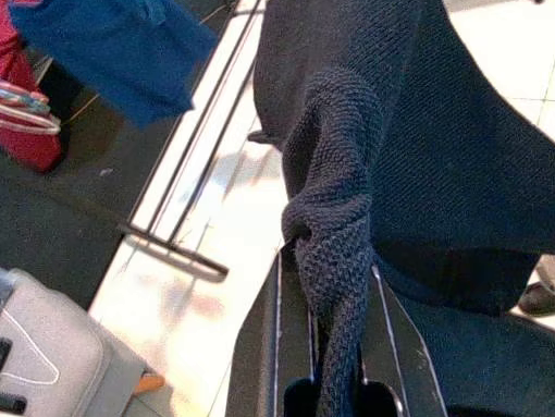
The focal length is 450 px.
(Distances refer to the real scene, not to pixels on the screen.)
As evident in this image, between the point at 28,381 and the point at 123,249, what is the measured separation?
49.3 cm

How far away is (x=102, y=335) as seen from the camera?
3.268ft

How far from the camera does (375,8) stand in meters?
0.110

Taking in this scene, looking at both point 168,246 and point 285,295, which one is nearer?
point 285,295

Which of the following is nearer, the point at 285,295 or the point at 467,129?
the point at 285,295

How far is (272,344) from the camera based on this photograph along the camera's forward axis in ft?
0.222

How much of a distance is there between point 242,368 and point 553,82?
115.9 centimetres

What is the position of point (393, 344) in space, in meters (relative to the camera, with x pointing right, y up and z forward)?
(0.018, -0.021, 0.068)

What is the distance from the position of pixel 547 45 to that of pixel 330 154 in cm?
119.2

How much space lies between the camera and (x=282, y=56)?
0.153m

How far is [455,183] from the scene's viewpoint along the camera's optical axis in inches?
5.48

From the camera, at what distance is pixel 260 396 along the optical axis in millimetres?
62

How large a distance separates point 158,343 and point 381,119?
118.2 centimetres

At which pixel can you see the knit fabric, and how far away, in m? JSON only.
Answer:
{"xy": [338, 205], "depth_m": 0.077}

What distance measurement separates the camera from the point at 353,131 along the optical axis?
81 mm

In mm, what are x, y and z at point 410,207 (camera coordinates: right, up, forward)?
(40, 0, 131)

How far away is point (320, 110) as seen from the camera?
0.287ft

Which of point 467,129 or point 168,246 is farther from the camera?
point 168,246
